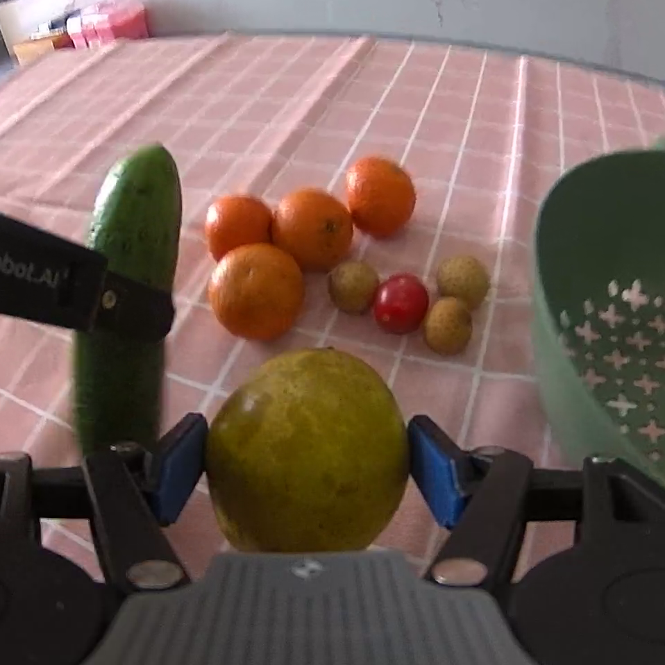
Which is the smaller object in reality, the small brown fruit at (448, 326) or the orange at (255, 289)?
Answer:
the small brown fruit
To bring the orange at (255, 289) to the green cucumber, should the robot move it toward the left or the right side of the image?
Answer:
left
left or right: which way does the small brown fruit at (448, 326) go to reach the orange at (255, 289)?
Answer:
left
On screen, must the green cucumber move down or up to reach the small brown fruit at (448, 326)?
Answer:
down
